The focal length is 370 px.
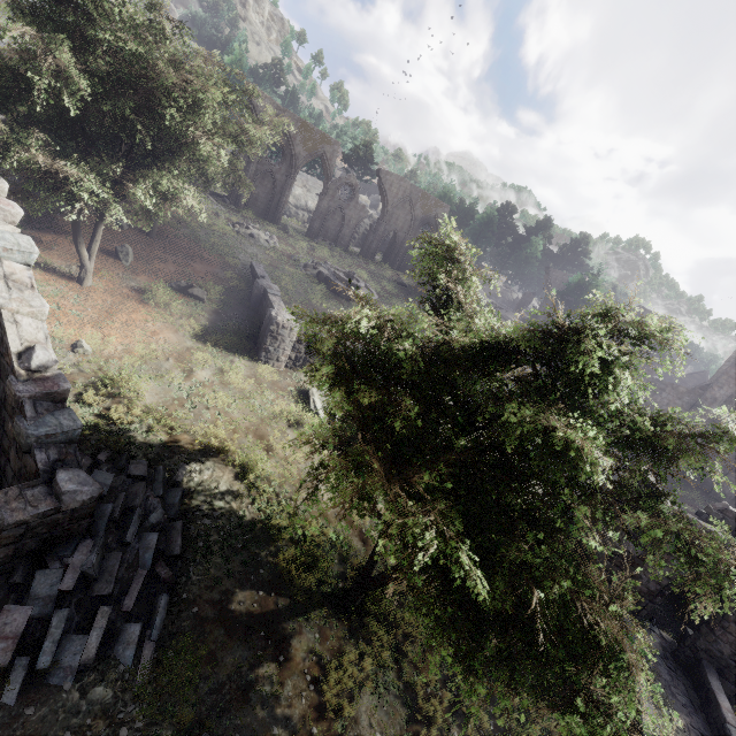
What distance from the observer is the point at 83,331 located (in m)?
13.3

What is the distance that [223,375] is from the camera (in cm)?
1547

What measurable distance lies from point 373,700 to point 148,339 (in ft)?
45.9

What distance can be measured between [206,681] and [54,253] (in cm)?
1714

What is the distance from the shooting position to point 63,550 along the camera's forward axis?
23.8 feet

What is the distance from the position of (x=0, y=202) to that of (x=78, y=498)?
7024 millimetres

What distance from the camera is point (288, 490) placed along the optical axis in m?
12.3

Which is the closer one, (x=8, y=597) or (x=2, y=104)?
(x=8, y=597)

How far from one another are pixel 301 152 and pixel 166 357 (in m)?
29.4

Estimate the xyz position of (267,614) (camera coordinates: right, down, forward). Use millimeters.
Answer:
(-2412, 5912, 8820)

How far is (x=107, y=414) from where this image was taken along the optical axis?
11172 mm

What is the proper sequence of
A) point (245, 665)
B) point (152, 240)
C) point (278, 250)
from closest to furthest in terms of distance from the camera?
point (245, 665), point (152, 240), point (278, 250)

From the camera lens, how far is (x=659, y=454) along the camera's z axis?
5594mm

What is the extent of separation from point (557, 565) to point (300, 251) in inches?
1306

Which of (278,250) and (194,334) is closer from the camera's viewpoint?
(194,334)

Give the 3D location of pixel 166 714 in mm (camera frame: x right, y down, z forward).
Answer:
(-3713, 6378, 6770)

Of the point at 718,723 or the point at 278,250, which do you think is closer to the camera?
the point at 718,723

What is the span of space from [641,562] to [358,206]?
38.8 metres

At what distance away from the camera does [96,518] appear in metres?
8.15

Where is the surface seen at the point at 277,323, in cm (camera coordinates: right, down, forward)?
(-412, -202, 1678)

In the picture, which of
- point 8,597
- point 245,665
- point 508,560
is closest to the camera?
point 508,560

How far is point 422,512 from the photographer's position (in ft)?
15.5

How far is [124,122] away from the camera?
477 inches
